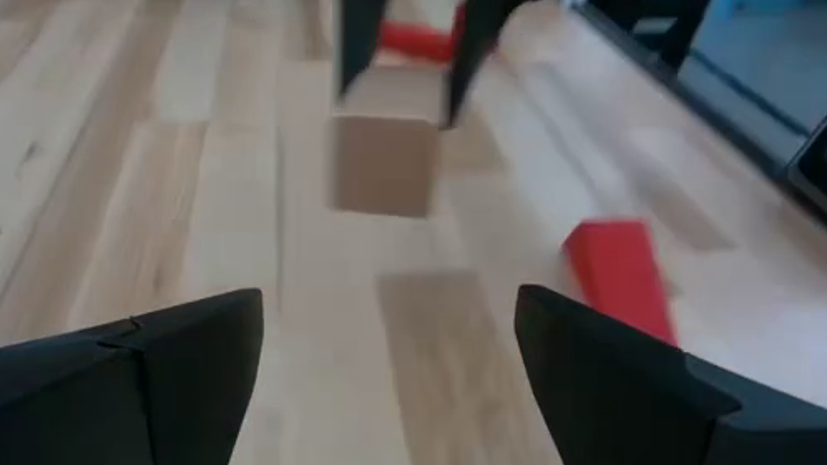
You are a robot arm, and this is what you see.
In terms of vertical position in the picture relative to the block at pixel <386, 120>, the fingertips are further down.
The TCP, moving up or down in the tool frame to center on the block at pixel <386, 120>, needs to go 3 cm up.
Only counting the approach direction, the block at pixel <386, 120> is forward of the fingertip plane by 5 cm.
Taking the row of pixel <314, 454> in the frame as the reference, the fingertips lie above it.
